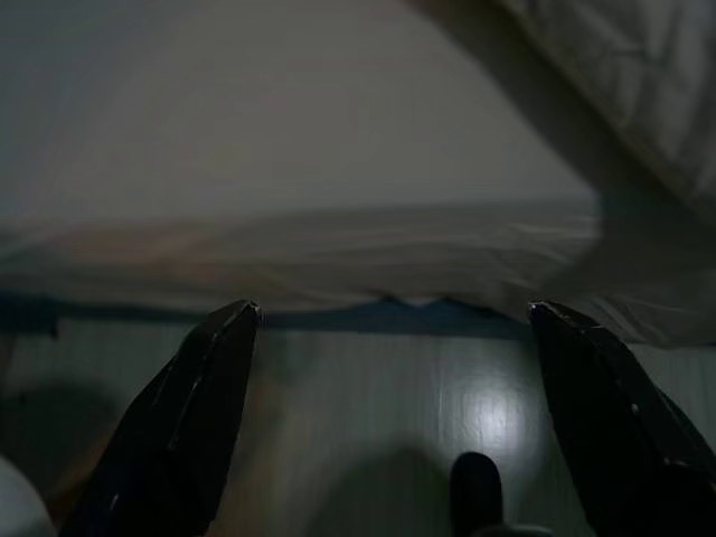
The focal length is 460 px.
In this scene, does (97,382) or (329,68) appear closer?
(329,68)

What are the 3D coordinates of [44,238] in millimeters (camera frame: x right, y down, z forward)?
(-266, -22, 380)

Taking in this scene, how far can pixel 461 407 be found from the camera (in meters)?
0.687

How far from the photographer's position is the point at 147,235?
0.357 meters

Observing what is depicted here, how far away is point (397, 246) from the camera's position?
329mm

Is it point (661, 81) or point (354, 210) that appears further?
point (354, 210)

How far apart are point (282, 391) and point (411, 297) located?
1.323 ft

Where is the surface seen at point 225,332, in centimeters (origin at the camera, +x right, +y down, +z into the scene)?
(-2.6, 1.3, 8.8)

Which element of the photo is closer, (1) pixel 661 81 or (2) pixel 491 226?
(1) pixel 661 81

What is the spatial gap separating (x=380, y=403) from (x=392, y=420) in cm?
3.0

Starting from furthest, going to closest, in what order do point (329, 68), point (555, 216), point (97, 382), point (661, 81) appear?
1. point (97, 382)
2. point (329, 68)
3. point (555, 216)
4. point (661, 81)

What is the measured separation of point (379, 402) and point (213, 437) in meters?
0.662

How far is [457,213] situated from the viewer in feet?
0.982

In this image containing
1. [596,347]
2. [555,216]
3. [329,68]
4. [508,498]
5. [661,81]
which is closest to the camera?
[596,347]

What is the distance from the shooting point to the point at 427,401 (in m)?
0.698

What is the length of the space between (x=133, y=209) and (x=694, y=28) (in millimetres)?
362

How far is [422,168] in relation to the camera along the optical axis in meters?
0.303

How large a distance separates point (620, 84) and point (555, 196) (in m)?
0.078

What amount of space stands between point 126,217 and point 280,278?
13.0cm

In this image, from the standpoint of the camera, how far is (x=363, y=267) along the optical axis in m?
0.360

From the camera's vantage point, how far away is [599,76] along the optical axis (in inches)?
8.72

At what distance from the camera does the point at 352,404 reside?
72.0 centimetres

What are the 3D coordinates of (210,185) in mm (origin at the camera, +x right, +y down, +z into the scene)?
(-112, -60, 342)
